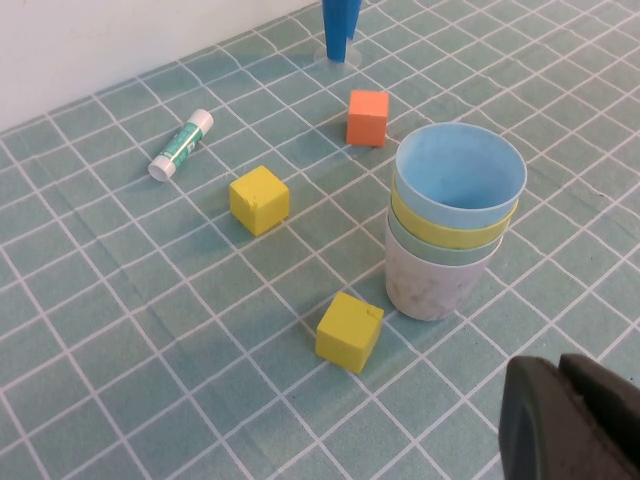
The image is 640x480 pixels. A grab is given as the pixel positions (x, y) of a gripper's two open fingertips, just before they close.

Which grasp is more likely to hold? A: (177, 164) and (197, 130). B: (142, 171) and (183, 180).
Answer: B

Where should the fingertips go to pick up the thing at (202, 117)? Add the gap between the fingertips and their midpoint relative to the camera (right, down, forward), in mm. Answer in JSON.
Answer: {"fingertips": [[165, 137], [209, 156]], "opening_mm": 49, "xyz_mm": [-122, -90, 557]}

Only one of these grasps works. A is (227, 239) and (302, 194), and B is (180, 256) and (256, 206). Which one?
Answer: A

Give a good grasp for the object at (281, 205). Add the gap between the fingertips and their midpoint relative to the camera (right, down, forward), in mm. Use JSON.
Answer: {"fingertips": [[210, 213], [309, 212]], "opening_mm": 82, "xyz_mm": [-51, -27, 502]}

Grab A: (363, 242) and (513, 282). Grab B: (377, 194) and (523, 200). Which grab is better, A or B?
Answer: B

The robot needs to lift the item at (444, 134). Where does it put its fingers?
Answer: [[379, 178], [525, 215]]

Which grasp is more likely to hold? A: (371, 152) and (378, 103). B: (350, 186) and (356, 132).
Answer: A

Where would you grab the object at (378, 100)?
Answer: [[336, 123], [396, 128]]

